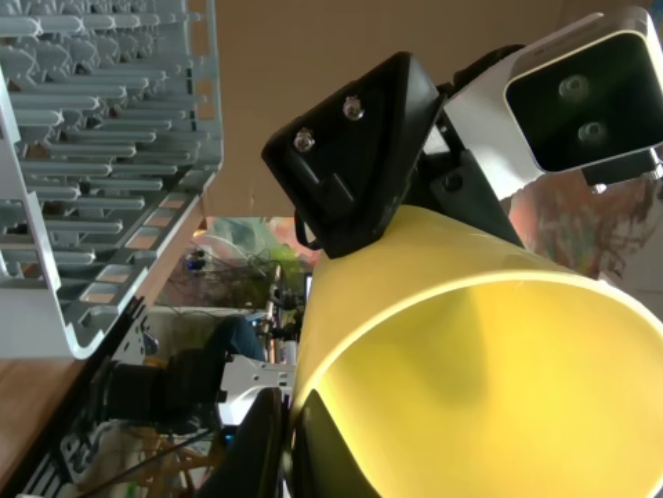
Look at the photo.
<question>Need the closer of the surface at 15,417 and the surface at 281,372 to the camera.</question>
<answer>the surface at 15,417</answer>
<question>Compare the depth of the surface at 17,382 and the surface at 485,367; which is closer to the camera?</question>
<answer>the surface at 485,367</answer>
<question>What is the distance between the surface at 281,372 and the surface at 485,367, measured point to point?</question>
<answer>about 14.7in</answer>
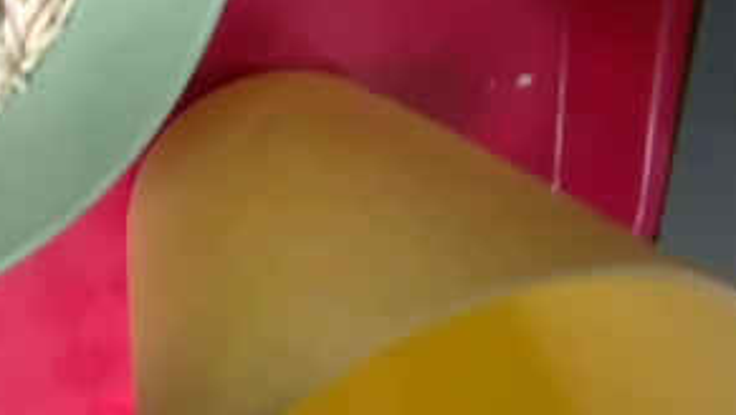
<question>Need the closer of the surface at 140,89 and the surface at 282,59 to the camera.</question>
<answer>the surface at 140,89</answer>
<question>What is the distance between the surface at 8,327 and the surface at 282,59, measured point to point?</question>
<answer>about 3.0in</answer>
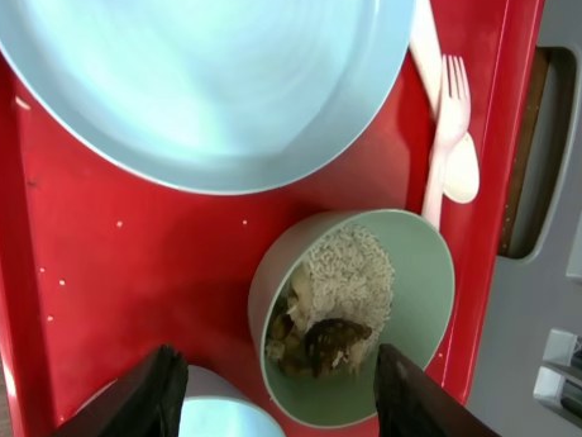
<question>Need the closer of the surface at 10,48 and the surface at 526,271 to the camera.</question>
<answer>the surface at 10,48</answer>
<question>What is the distance between the surface at 292,379 and the surface at 552,297, measured point to point?</question>
<answer>about 7.6in</answer>
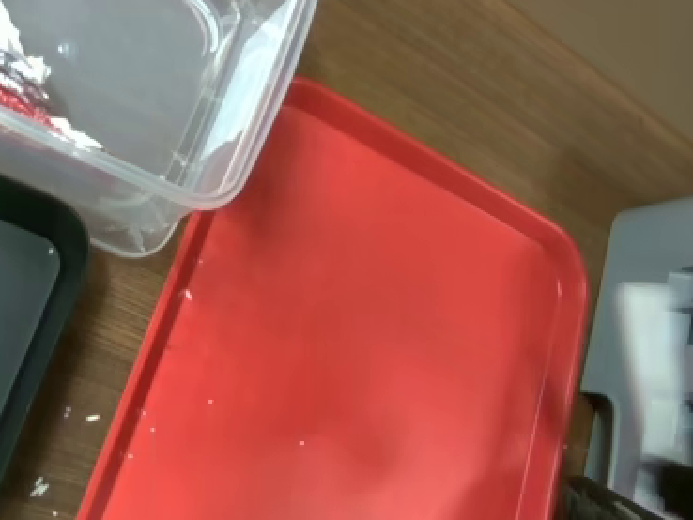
<question>Need the closer of the surface at 536,2 and the surface at 55,152 to the camera.</question>
<answer>the surface at 55,152</answer>
<question>What is the distance between the surface at 536,2 and the surface at 308,53, measured point to point?</question>
<answer>about 8.6in</answer>
